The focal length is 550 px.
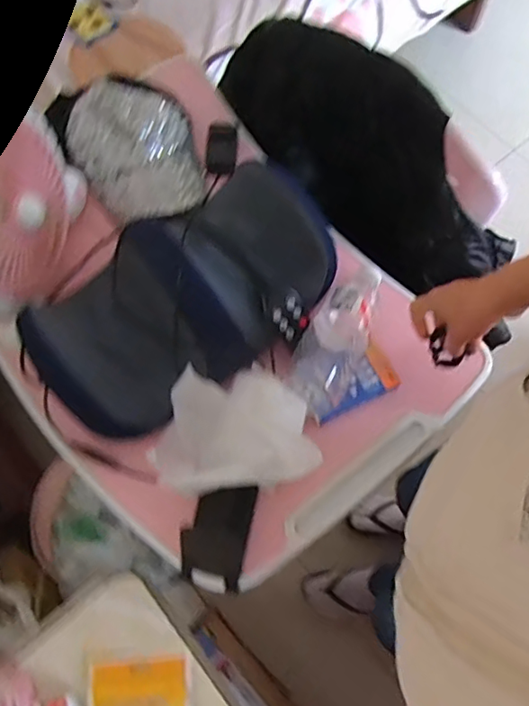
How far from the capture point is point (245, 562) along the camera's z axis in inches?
23.63

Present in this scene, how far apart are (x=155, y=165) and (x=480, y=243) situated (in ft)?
1.420

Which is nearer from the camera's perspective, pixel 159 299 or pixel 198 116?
pixel 159 299

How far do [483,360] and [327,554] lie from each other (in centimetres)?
67.4

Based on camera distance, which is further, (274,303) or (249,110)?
(249,110)

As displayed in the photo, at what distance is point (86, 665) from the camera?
1.998 feet

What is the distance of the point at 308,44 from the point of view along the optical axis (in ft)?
2.201

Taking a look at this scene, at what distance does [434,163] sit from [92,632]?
0.679 metres

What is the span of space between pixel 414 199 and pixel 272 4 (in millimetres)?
676

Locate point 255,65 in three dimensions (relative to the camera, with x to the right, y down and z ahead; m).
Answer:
(-0.011, -0.379, 0.724)

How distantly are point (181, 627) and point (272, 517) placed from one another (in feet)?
0.587

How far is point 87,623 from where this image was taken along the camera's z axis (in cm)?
62.7

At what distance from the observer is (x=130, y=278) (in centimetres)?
58.6

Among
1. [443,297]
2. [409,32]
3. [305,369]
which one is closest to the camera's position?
[443,297]

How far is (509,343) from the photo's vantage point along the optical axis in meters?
0.857

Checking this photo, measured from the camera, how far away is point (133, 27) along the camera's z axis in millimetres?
1077

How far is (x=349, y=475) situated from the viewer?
64.1cm

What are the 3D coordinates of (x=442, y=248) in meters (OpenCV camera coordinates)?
(0.237, -0.140, 0.732)

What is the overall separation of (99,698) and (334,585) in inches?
26.37

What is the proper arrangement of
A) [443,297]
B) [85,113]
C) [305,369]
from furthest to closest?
[85,113], [305,369], [443,297]

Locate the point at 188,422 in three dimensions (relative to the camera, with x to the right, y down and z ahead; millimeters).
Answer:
(-85, 78, 612)

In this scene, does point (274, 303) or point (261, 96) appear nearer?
point (274, 303)

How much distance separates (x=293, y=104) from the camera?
2.400ft
